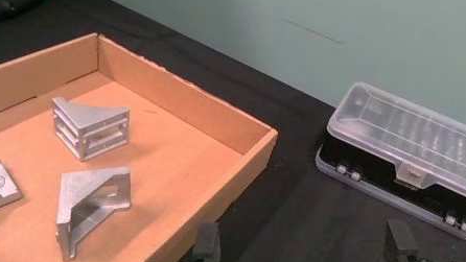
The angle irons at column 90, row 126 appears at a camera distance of 29.6 cm.
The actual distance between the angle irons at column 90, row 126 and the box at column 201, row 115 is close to 9.4 cm.
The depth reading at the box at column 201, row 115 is 35.9 cm.
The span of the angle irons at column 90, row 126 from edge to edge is 5.6 cm.
